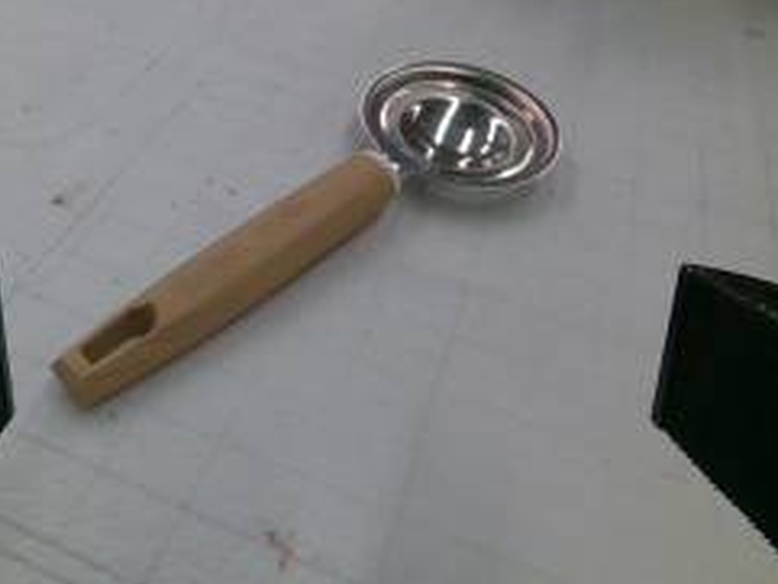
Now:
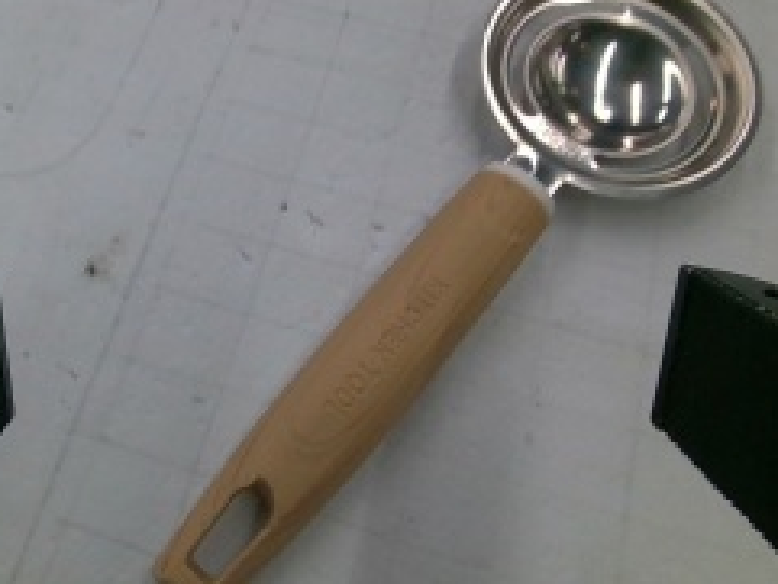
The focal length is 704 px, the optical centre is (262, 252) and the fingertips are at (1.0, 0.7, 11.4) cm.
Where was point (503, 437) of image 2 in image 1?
[347, 329]
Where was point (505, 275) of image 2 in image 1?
[359, 221]
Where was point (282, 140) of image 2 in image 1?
[217, 146]
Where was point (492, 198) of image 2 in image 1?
[352, 164]
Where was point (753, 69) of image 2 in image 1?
[552, 124]
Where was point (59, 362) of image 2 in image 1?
[18, 248]
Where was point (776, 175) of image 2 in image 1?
[577, 202]
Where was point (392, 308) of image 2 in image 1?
[269, 215]
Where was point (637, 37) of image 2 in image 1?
[476, 106]
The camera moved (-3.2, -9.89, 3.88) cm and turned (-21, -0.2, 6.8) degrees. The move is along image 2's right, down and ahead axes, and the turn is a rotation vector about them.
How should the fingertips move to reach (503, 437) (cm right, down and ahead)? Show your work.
In image 1: (347, 329)
Lens distortion: small
With the camera's turn undone = (347, 329) rotated by (21, 0.2, -6.8) degrees = (345, 56)
Shift in y = 56 - 437 = -381 px
Pixels from centre = 56 - 252 = -196 px
Depth = (focal length · move down - pixels from centre · move ahead) / shift = (704 · (-9.89) - (-196) · 3.88) / (-381) = (-6962.56 - (-760.48)) / (-381) = -6202.08 / (-381) = 16.3 cm
Right of the camera = (x - centre x) · depth / focal length = (503 - 262) · 16.3 / 704 = 5.6 cm
Down from the camera = (y - centre y) · depth / focal length = (437 - 252) · 16.3 / 704 = 4.3 cm
Offset = (right, down, depth) - fingertips = (5.6, 4.3, 16.3) - (1.0, 0.7, 11.4) = (4.6, 3.6, 4.9) cm
Between the fingers? no
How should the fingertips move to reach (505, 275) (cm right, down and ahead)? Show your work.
In image 1: (359, 221)
Lens distortion: small
With the camera's turn undone = (359, 221) rotated by (21, 0.2, -6.8) degrees = (349, -67)
Shift in y = -67 - 275 = -342 px
Pixels from centre = -67 - 252 = -319 px
Depth = (focal length · move down - pixels from centre · move ahead) / shift = (704 · (-9.89) - (-319) · 3.88) / (-342) = (-6962.56 - (-1237.72)) / (-342) = -5724.84 / (-342) = 16.7 cm
Right of the camera = (x - centre x) · depth / focal length = (505 - 262) · 16.7 / 704 = 5.8 cm
Down from the camera = (y - centre y) · depth / focal length = (275 - 252) · 16.7 / 704 = 0.5 cm
Offset = (right, down, depth) - fingertips = (5.8, 0.5, 16.7) - (1.0, 0.7, 11.4) = (4.8, -0.2, 5.3) cm
Between the fingers? no
